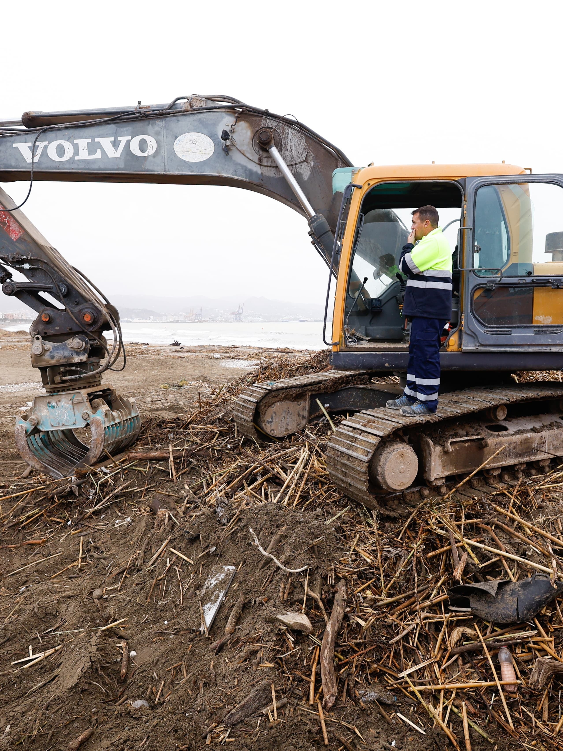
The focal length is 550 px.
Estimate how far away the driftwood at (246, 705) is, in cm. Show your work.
Opposite edges: (271, 682), (227, 725)
True span ≈ 27.9 cm
Apparent span = √((271 - 227)² + (725 - 682)²) = 62 px
Distance = focal length × true span / apparent span = 550 × 27.9 / 62 = 247.5 cm
